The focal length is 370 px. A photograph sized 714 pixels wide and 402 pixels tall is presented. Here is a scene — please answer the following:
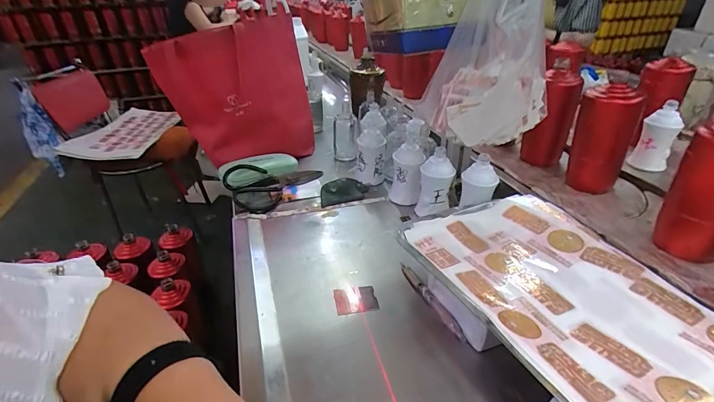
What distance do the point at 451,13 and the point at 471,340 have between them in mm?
400

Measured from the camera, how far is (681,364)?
313 mm

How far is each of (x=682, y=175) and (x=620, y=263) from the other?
0.155 m

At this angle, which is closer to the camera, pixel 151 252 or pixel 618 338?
pixel 618 338

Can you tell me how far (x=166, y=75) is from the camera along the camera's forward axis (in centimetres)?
68.4

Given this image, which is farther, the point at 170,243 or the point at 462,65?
the point at 170,243

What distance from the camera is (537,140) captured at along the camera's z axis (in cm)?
71.8

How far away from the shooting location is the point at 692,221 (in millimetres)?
461

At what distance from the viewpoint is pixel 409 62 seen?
3.468 feet

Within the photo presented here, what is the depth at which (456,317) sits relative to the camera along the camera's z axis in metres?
0.422

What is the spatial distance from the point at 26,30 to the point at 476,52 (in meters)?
2.658

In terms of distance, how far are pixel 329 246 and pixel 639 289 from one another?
379mm

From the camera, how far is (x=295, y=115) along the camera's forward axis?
0.811 metres

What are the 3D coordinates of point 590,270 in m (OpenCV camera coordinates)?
(0.267, 0.080, 0.420)

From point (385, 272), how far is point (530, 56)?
34.0cm

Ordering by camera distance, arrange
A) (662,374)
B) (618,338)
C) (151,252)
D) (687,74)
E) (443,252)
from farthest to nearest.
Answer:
(151,252)
(687,74)
(443,252)
(618,338)
(662,374)

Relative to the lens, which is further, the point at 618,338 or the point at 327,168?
the point at 327,168

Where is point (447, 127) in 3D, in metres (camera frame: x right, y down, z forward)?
(0.133, -0.108, 0.540)

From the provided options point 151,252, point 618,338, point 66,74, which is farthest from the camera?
point 66,74

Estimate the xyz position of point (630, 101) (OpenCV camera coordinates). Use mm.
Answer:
(414, -151, 554)

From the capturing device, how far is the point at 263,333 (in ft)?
1.358

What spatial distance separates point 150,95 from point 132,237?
1670 mm

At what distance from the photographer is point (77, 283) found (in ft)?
0.905
